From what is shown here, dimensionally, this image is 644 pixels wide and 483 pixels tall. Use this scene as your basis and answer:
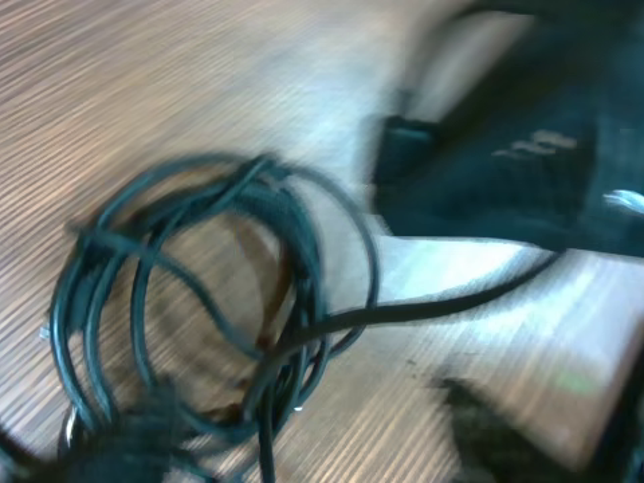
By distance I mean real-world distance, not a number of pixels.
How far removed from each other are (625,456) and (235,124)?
15.98 inches

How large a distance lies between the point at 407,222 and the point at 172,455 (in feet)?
0.267

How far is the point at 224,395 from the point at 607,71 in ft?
0.647

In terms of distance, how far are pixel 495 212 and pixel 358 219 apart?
0.474 ft

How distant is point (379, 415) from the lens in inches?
10.15

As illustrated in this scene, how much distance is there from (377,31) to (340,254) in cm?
14.0

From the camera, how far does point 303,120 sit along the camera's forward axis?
0.786 ft

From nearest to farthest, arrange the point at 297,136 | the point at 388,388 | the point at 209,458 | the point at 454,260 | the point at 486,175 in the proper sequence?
the point at 486,175, the point at 209,458, the point at 297,136, the point at 388,388, the point at 454,260

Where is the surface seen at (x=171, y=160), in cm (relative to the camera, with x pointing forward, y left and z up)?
(20.3, 7.1, 3.8)

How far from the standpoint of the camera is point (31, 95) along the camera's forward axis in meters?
0.177

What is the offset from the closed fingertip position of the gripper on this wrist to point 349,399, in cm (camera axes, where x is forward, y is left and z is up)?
(15.2, -1.7, -5.6)

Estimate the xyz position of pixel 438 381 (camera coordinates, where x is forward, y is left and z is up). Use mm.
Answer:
(282, -76, -91)

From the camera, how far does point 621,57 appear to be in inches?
3.06

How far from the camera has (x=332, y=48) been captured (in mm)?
250

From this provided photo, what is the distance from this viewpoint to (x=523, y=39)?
0.101m

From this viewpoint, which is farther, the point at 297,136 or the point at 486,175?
the point at 297,136

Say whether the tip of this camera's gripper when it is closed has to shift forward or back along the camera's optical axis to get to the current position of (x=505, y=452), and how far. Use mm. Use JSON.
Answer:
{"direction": "back", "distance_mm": 33}

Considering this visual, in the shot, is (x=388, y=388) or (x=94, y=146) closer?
(x=94, y=146)

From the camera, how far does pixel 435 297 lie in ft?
0.932

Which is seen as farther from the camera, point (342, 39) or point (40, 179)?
point (342, 39)

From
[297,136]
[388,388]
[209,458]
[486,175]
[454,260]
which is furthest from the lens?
[454,260]

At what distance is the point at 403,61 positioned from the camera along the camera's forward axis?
277 millimetres

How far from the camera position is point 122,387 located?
7.46 inches

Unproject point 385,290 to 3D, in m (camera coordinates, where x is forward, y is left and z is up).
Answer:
(0.264, -0.039, -0.030)

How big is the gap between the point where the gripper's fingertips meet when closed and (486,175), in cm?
6.5

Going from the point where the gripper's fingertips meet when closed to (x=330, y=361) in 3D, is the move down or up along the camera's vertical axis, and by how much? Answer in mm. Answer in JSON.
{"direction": "down", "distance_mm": 33}
